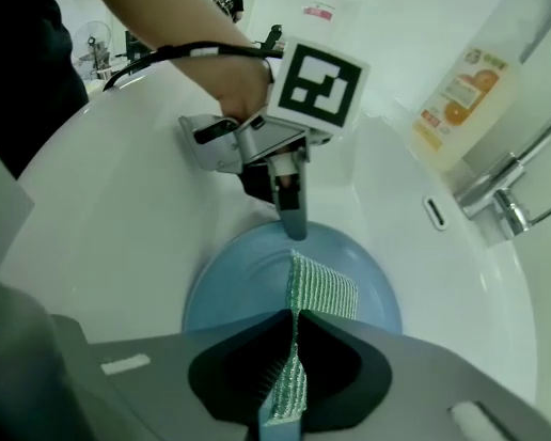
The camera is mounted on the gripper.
[request] Could you check which is nearer to the camera, pixel x=280, y=304 or pixel x=394, y=107?
[reply] pixel x=280, y=304
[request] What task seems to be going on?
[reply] Someone seems to be washing a plate in a sink using hand-held grippers and a green cloth or sponge.
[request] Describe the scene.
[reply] A blue plate sits in a white basin, with a striped green cloth or sponge held over it by the near gripper. A person's hand holds another gripper with a black-and-white square marker on it. A bottle with an orange fruit label and a chrome faucet are on the right.
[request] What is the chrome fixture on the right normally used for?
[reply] It is a faucet, normally used to run water into the basin.
